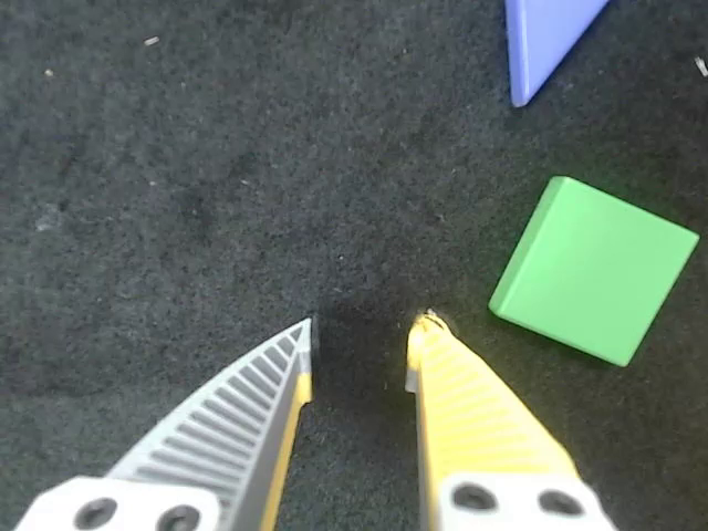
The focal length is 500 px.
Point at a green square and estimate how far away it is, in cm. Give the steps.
Location: (594, 271)
Edge pixels: (519, 240), (662, 304)
Span in the image = √((662 - 519)² + (304 - 240)²) = 157 px
True span ≈ 3.9 cm
Distance = focal length · true span / span in the image = 500 · 3.9 / 157 = 12.4 cm
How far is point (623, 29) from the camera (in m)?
0.122
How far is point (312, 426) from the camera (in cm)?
14.8
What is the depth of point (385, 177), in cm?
13.2
